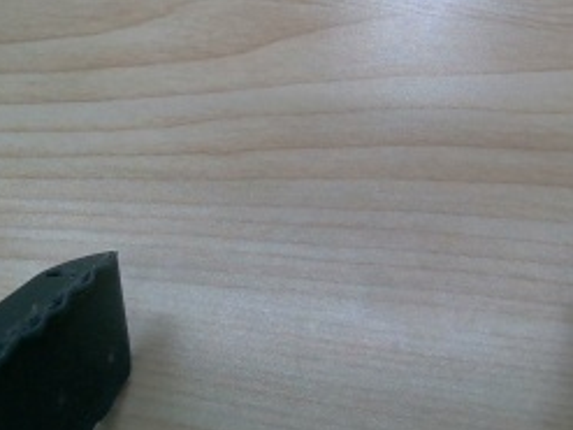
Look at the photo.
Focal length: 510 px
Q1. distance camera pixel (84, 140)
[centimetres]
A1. approximately 12.5 centimetres

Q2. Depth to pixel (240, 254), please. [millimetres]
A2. approximately 108 millimetres

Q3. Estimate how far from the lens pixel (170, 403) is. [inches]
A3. approximately 3.7 inches

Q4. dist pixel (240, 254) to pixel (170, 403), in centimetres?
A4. approximately 3.2 centimetres

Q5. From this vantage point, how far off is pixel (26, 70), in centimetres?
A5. approximately 13.8 centimetres

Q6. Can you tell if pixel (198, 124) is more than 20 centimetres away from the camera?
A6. nope

